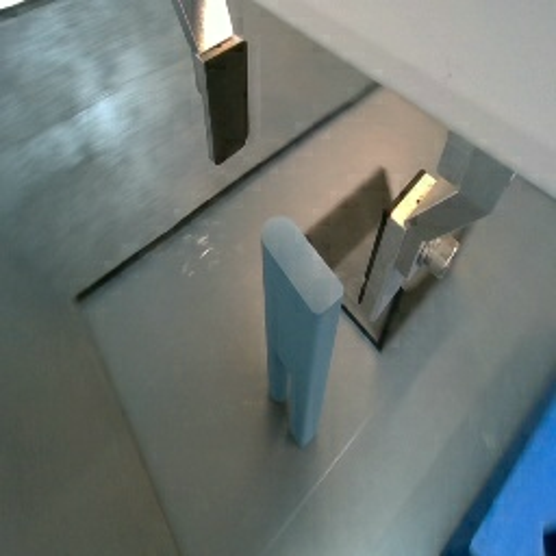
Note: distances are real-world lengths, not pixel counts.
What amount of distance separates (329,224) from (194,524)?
0.769ft

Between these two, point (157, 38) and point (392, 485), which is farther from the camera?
point (157, 38)

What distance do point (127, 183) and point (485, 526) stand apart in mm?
376

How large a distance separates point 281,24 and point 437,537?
453 mm

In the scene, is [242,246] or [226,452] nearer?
[226,452]

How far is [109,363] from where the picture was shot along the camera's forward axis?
0.317 metres

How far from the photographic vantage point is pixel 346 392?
30.0cm

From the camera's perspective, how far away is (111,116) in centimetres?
35.4

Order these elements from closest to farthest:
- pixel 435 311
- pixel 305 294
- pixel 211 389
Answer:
pixel 305 294
pixel 211 389
pixel 435 311

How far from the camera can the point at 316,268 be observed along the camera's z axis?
17.3cm

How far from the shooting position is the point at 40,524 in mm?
196

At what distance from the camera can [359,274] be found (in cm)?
35.0

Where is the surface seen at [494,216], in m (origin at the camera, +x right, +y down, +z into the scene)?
(0.261, -0.056, 0.395)

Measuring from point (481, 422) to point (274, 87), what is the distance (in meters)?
0.361

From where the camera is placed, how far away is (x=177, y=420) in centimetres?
29.1

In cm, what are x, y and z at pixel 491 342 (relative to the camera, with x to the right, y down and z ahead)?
(21.0, 4.4, 32.1)

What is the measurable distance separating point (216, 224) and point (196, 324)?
3.99 inches

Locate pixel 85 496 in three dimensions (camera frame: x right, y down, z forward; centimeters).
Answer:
(-12.3, 10.8, 22.3)

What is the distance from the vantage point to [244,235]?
1.268ft

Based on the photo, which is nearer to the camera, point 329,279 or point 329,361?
point 329,279

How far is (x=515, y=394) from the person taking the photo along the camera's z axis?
29.7 cm

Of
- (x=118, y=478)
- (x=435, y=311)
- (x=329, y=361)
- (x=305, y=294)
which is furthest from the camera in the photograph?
(x=435, y=311)

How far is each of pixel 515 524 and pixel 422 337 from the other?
137 mm
